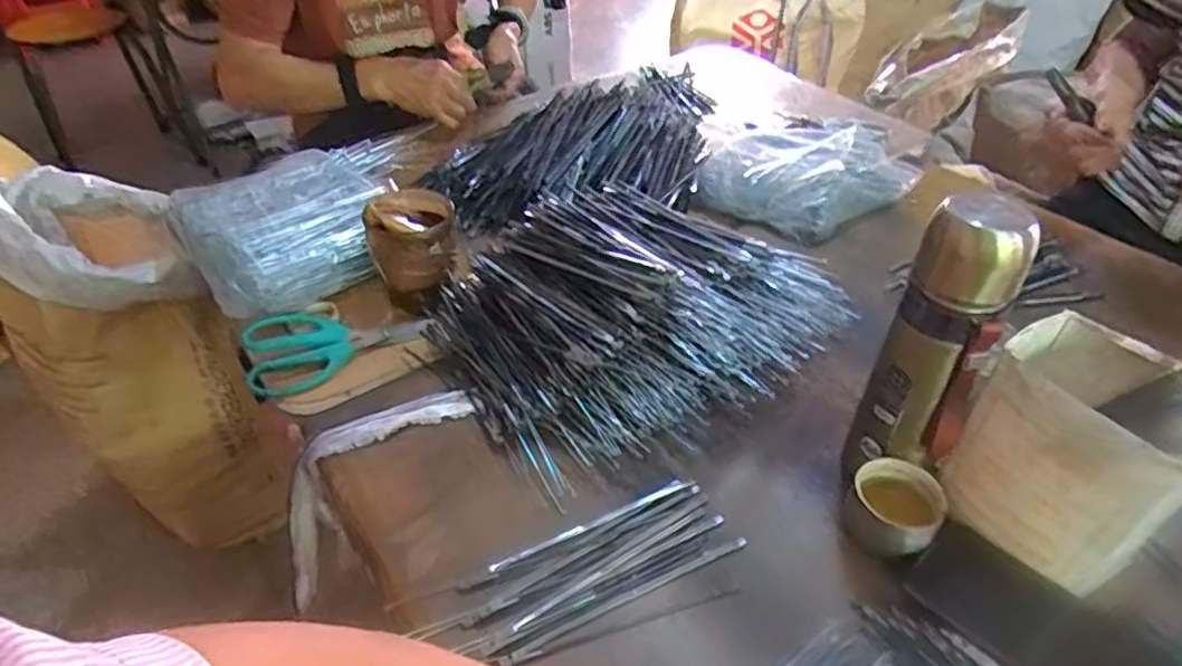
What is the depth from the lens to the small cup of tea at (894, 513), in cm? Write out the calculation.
Edges: (841, 508), (947, 508)
Physical span across the line of sight ≈ 7.9 cm
Span in pixels = 947 - 841 = 106 px
Focal length ≈ 710 px
Distance from the camera = focal length * physical span / span in pixels = 710 * 7.9 / 106 = 52.9 cm
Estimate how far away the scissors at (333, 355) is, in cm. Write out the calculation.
Edges: (244, 351), (427, 323)
Physical span across the line of sight ≈ 18.0 cm
Span in pixels = sqrt((427 - 244)^2 + (351 - 323)^2) = 185 px
Distance from the camera = focal length * physical span / span in pixels = 710 * 18.0 / 185 = 69.1 cm
